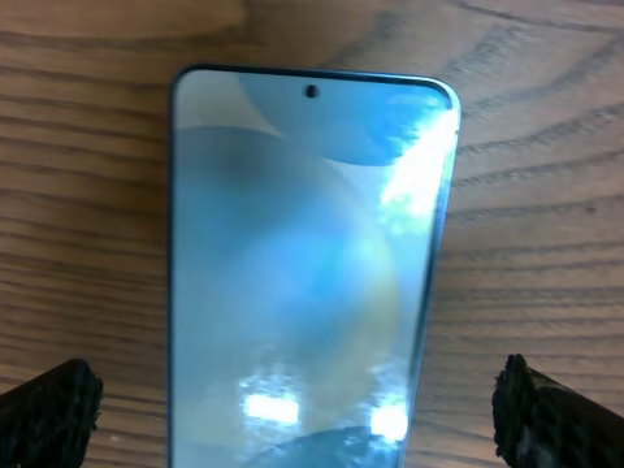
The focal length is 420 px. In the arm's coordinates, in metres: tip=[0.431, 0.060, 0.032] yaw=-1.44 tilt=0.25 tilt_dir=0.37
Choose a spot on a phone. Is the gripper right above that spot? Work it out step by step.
Phone: at (311, 157)
Where the gripper would land: (305, 329)
Gap right in the picture: about 0.001 m
Gap up in the picture: about 0.050 m
Picture right, in the arm's axes = (cos(yaw), sin(yaw)) = (cos(-1.44), sin(-1.44)) = (0.130, -0.991)
Picture up, in the arm's axes = (-sin(yaw), cos(yaw)) = (0.991, 0.130)
Move = gap right * picture right + gap up * picture up = 0.001 * (0.130, -0.991) + 0.050 * (0.991, 0.130) = (0.050, 0.006) m
Goal = tip + move = (0.431, 0.060) + (0.050, 0.006) = (0.481, 0.066) m
Distance to move = sqrt(0.050^2 + 0.006^2) = 0.050 m
Lined up (within 0.02 m)? 0.050 >= 0.02, so no
